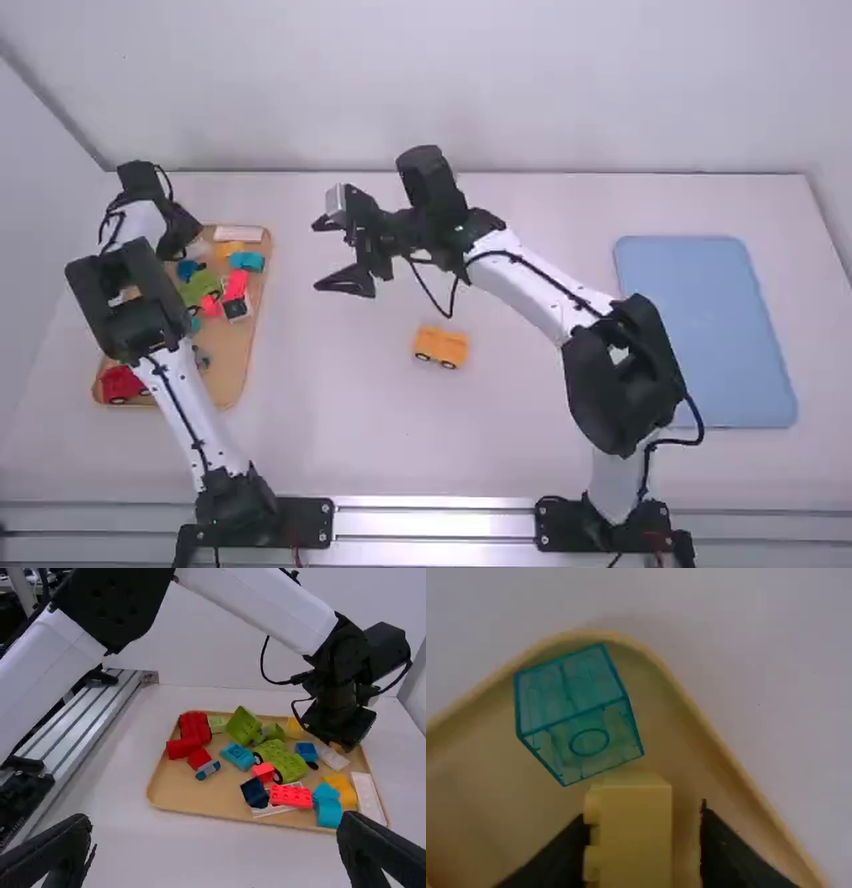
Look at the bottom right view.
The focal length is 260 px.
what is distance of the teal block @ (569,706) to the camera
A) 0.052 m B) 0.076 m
B
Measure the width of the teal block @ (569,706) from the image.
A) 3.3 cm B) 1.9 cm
A
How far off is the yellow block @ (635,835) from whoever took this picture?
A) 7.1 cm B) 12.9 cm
A
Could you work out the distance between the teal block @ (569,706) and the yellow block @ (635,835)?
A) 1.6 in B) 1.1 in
A
